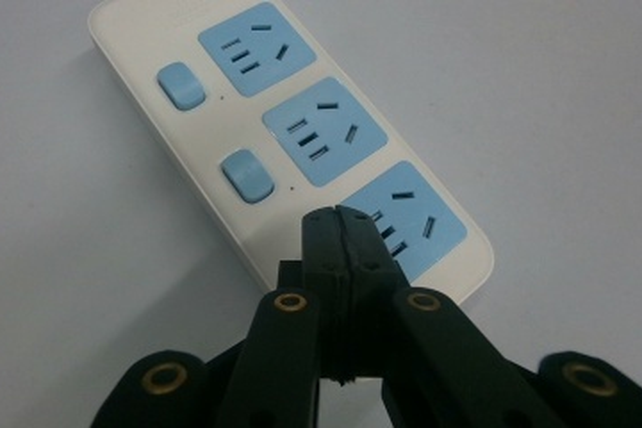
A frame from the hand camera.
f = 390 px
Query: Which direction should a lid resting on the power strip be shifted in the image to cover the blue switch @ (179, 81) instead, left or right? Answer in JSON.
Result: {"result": "left"}
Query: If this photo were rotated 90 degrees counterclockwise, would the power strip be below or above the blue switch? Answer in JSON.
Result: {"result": "above"}
